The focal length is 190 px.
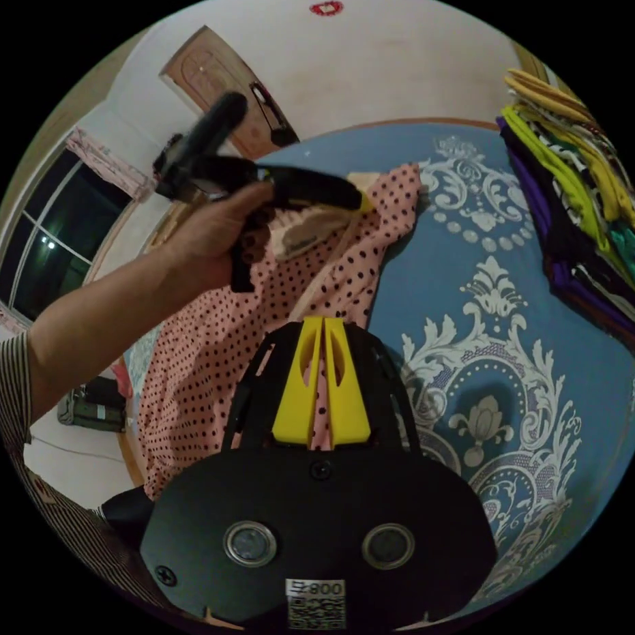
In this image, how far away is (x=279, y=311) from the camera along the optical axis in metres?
0.329

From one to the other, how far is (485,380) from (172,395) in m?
0.623

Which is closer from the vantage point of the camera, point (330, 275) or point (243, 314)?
point (330, 275)

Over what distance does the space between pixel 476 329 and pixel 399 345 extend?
0.105 metres

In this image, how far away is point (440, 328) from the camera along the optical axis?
21.3 cm

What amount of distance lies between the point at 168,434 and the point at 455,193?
33.18 inches

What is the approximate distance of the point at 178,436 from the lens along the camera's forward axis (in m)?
0.318

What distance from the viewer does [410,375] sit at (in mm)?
210

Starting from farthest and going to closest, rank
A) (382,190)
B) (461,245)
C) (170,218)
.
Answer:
(170,218) > (382,190) > (461,245)

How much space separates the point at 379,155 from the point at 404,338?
51.4 centimetres

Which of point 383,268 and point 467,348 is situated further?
point 383,268

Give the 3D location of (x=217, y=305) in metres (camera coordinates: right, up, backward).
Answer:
(-0.242, 0.031, -0.427)

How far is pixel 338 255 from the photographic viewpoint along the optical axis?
322mm

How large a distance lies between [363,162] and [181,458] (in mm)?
874

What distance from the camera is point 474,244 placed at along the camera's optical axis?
0.747 feet

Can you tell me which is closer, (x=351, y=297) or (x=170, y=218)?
(x=351, y=297)

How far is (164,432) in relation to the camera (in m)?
0.340

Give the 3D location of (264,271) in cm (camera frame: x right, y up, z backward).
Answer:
(-11.5, 10.0, -40.1)

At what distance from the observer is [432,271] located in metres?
0.246

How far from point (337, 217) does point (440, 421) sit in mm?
386

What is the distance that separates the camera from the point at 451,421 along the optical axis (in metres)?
0.167

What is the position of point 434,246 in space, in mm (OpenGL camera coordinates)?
(184, 114, -258)

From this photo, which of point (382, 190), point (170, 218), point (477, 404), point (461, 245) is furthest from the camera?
point (170, 218)
